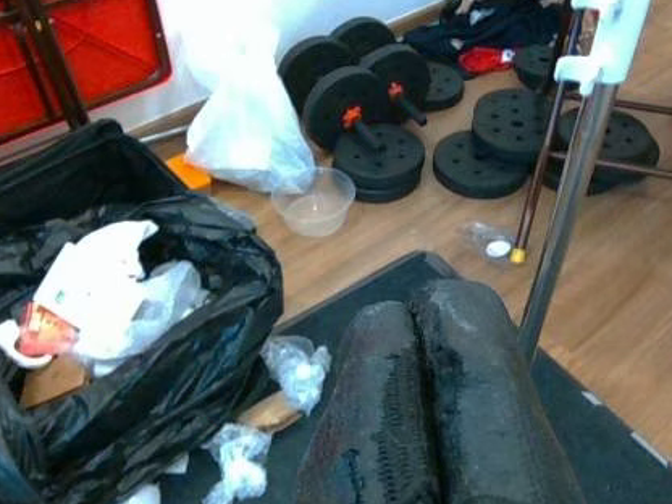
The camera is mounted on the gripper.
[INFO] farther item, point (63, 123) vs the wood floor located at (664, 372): point (63, 123)
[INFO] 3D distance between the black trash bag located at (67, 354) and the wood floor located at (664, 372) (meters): 0.951
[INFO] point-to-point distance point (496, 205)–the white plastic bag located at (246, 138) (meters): 0.552
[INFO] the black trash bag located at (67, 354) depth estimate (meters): 0.983
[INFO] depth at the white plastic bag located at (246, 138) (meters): 1.391
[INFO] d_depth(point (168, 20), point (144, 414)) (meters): 0.481
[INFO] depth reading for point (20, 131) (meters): 1.275
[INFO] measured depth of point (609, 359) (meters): 1.113
